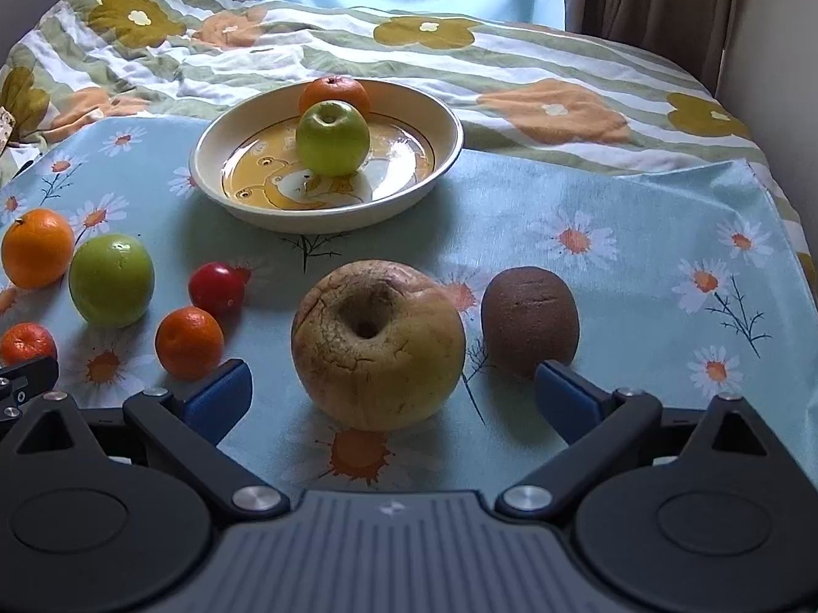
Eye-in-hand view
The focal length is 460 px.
If the big wrinkled brown apple at (x=376, y=331) were exchanged with the tangerine at (x=39, y=242), would the big wrinkled brown apple at (x=376, y=331) have to travel rightward in the camera's view? No
If I put my fingers on the left side of the green round fruit at (x=111, y=273), from the camera's view, are they between the green round fruit at (x=111, y=273) and the big wrinkled brown apple at (x=376, y=331)? No
